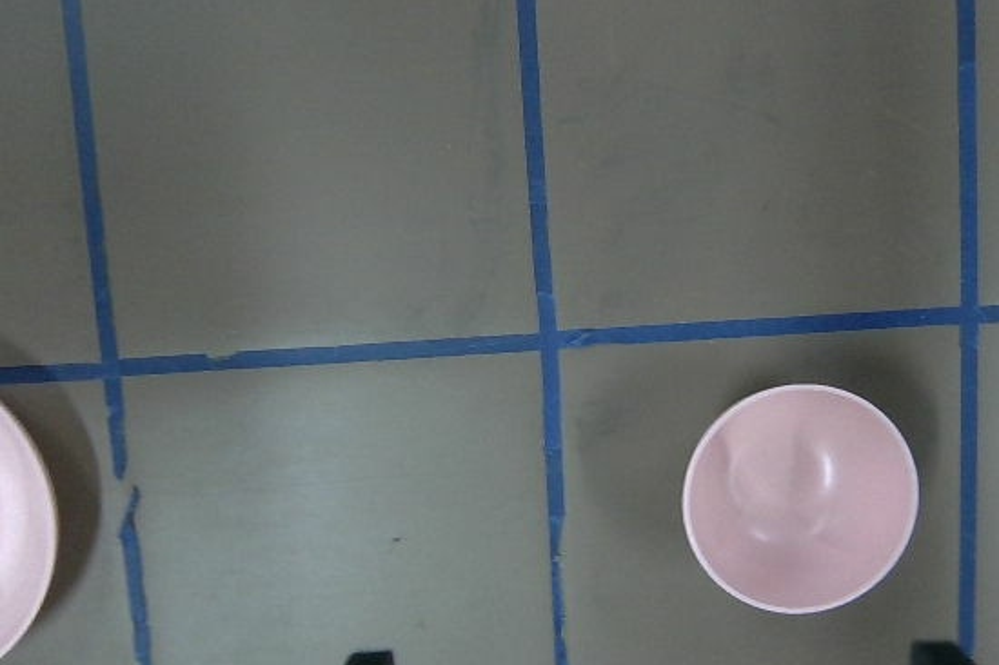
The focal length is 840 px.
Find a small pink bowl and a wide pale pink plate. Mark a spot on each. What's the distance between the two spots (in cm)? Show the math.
Small pink bowl: pixel (801, 491), depth ≈ 48.1 cm
Wide pale pink plate: pixel (26, 491), depth ≈ 46.8 cm
Offset across the image ≈ 43.5 cm
Depth offset = 48.1 − 46.8 = 1.3 cm
Total distance = √(offset across the image² + depth offset²) = √(43.5² + 1.3²) = 43.5 cm
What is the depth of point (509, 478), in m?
0.482
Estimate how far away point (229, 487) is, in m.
0.479
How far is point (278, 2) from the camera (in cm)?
45.0
